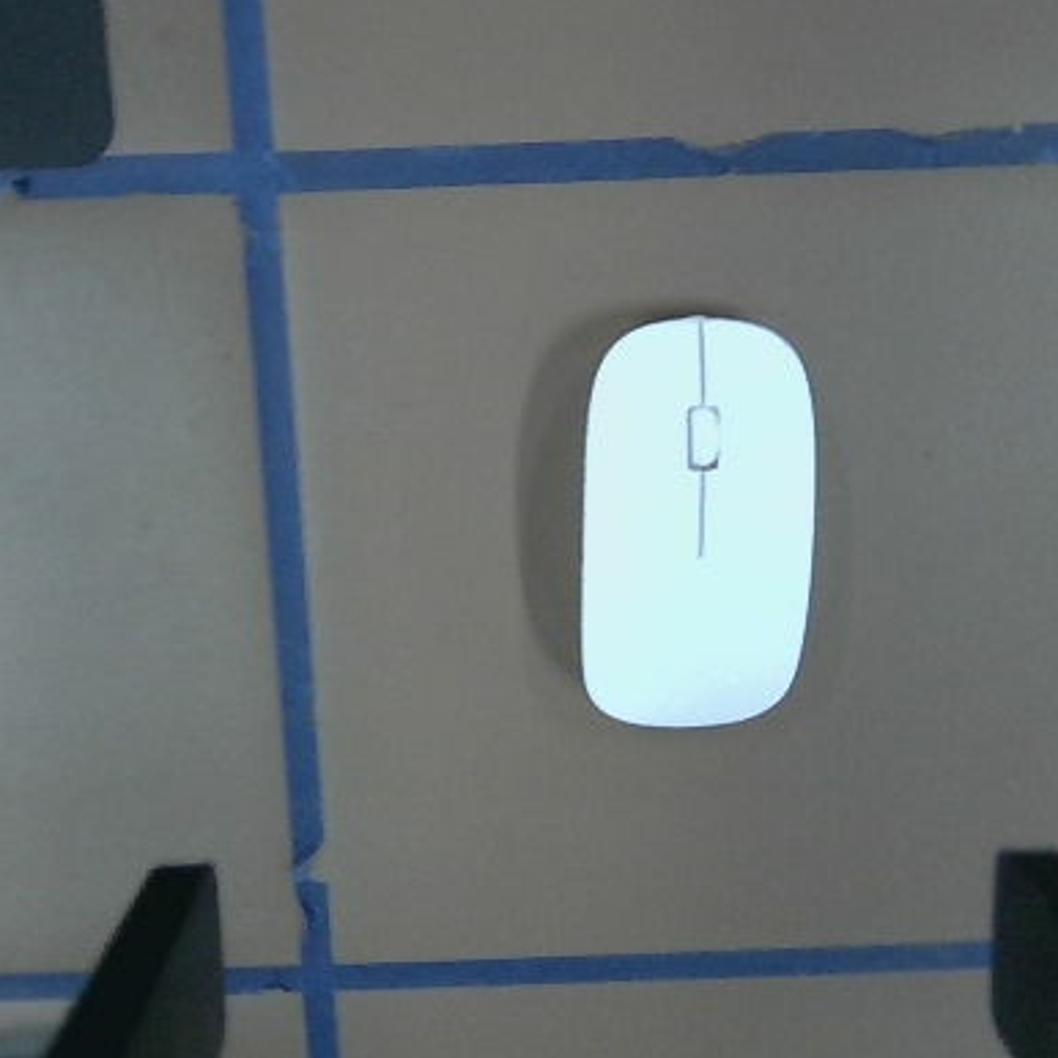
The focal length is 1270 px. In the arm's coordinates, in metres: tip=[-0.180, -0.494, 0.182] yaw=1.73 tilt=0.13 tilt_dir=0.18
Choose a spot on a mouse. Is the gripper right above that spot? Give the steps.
Mouse: at (703, 409)
Where the gripper would land: (547, 477)
Error right in the image ≈ 0.039 m
Error up in the image ≈ 0.021 m
Image right, in the arm's axes = (cos(yaw), sin(yaw)) = (cos(1.73), sin(1.73)) = (-0.159, 0.987)
Image up, in the arm's axes = (-sin(yaw), cos(yaw)) = (-0.987, -0.159)
Move = error right × image right + error up × image up = 0.039 × (-0.159, 0.987) + 0.021 × (-0.987, -0.159) = (-0.027, 0.035) m
Goal = tip + move = (-0.180, -0.494) + (-0.027, 0.035) = (-0.207, -0.459) m
Length of the move = √((-0.027)² + 0.035²) = 0.044 m
Lined up (within 0.02 m)? 0.044 ≥ 0.02, so no
